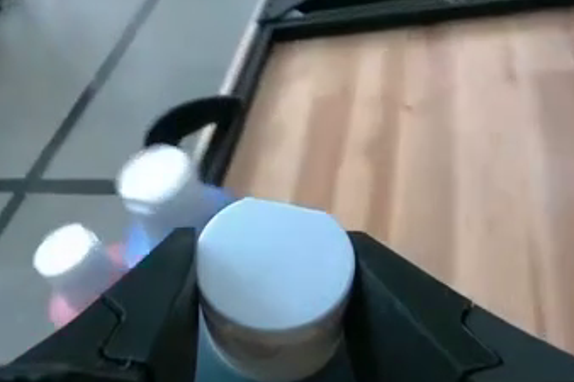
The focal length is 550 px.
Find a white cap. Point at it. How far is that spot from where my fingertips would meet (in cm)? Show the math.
Where the fingertips would meet: pixel (271, 267), depth ≈ 11.0 cm
White cap: pixel (275, 260), depth ≈ 9.1 cm
Ahead = object depth − fingertip depth = 9.1 − 11.0 = -1.9 cm
Right of the fingertips ≈ -0.1 cm
Down from the fingertips ≈ -0.4 cm
Straight-line distance = √(ahead² + right² + down²) = √((-1.9)² + (-0.1)² + (-0.4)²) = 1.9 cm
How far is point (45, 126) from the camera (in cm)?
234.6
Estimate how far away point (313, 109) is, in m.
0.51
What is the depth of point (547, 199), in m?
0.37
